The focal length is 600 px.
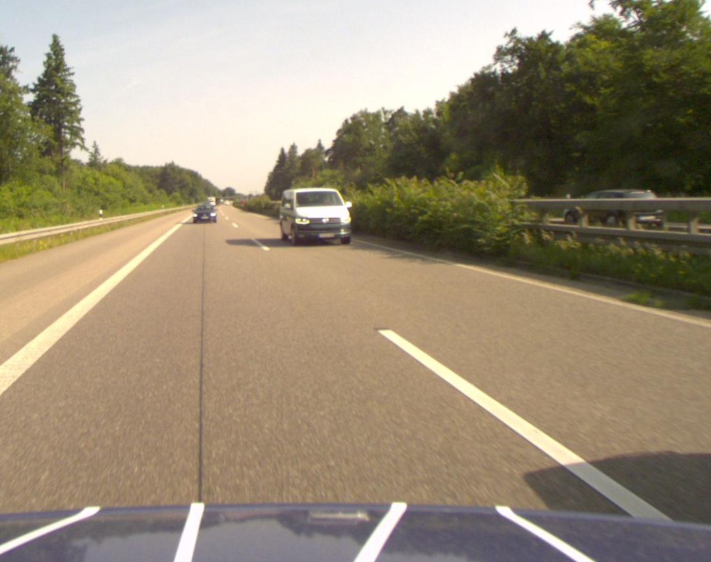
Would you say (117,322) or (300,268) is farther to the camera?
(300,268)

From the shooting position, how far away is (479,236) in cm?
1519

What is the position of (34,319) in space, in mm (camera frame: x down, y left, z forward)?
(630, 4751, 8085)

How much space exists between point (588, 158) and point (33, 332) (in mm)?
56965

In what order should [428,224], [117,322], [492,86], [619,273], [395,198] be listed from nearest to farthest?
[619,273]
[117,322]
[428,224]
[395,198]
[492,86]

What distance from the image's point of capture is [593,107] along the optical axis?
60.5 metres

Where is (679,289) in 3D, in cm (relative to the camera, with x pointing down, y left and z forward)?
(2, -229, 532)

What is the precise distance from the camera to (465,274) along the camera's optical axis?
43.6 feet

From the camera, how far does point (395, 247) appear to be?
1985cm

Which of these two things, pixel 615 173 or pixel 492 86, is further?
pixel 492 86

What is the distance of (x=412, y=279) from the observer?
12.6m

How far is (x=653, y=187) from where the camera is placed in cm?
5190

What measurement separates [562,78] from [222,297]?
54852mm

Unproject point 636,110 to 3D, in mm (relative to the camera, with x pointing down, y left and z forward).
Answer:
(-12668, -19253, 48726)

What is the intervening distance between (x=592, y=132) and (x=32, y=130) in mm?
49443

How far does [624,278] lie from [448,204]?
13.0m

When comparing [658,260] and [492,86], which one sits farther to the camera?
[492,86]

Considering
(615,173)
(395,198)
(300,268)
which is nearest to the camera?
(300,268)

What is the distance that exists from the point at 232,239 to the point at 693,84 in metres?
39.0

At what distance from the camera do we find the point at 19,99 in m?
47.2

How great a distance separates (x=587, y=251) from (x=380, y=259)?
4.88 m

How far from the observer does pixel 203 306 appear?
928 cm

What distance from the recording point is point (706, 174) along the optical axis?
48740mm
